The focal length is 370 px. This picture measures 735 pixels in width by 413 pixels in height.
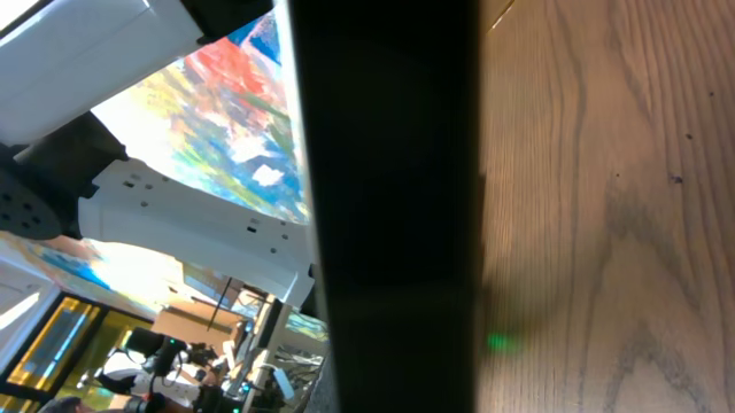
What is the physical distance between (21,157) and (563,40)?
0.55 metres

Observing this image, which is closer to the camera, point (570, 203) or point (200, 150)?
point (570, 203)

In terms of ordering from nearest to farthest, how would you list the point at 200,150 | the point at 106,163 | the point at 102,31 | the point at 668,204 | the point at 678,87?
1. the point at 102,31
2. the point at 668,204
3. the point at 678,87
4. the point at 106,163
5. the point at 200,150

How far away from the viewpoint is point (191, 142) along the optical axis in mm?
1289

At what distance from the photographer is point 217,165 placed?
136.2cm

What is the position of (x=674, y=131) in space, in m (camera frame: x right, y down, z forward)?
(0.218, -0.051, 0.259)

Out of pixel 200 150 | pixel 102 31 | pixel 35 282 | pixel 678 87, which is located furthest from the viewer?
pixel 35 282

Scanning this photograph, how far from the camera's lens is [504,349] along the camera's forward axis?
0.33m

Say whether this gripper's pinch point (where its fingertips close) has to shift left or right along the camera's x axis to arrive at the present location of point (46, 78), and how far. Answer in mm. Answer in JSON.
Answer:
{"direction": "left", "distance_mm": 199}

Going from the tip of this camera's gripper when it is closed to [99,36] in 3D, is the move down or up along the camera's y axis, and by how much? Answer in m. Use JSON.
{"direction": "up", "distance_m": 0.130}

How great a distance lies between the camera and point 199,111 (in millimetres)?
1137

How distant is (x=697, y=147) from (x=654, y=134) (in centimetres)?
3.7

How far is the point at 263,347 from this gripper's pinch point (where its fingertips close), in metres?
1.39

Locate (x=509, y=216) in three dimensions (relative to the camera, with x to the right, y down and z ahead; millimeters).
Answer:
(157, 13, 401)

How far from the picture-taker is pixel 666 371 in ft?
0.67

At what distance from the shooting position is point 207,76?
1000mm

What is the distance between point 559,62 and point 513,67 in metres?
0.11

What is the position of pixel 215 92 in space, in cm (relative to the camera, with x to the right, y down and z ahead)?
(-41.7, -31.6, 104.3)

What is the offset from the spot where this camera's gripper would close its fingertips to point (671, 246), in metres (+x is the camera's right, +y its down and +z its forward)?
(0.191, -0.009, 0.134)

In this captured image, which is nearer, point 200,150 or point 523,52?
point 523,52

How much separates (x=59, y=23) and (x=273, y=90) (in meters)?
0.80

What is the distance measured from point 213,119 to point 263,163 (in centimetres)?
21.6

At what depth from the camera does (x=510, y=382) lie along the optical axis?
6.0cm

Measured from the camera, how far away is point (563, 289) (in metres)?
0.29

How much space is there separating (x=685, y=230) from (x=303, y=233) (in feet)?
0.93

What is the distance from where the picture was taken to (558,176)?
35.3 cm
